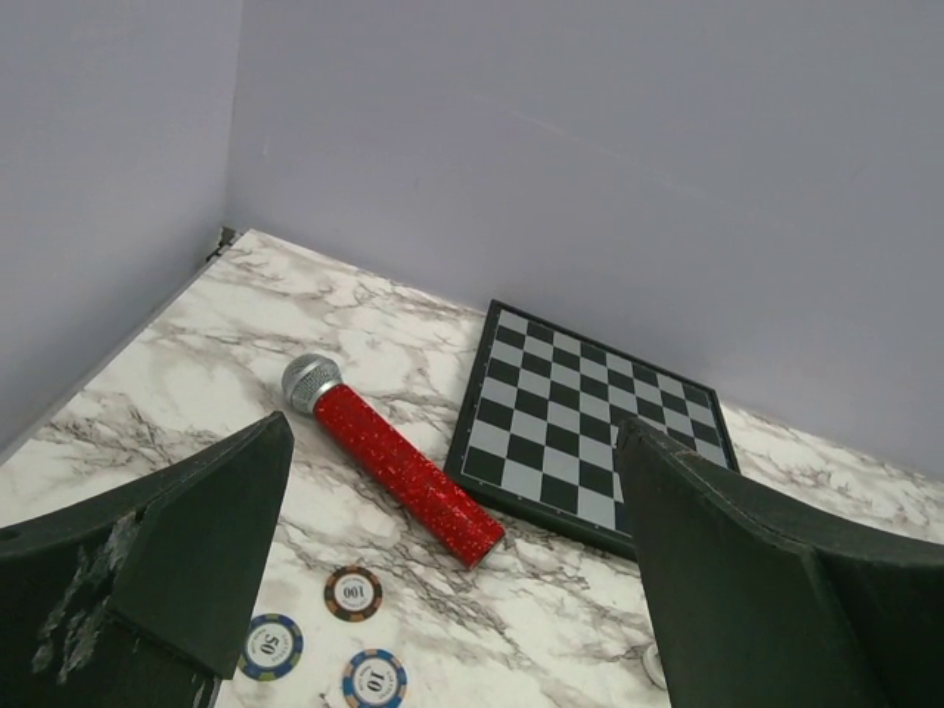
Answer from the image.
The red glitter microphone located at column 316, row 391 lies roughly 14 in from the fingertips.
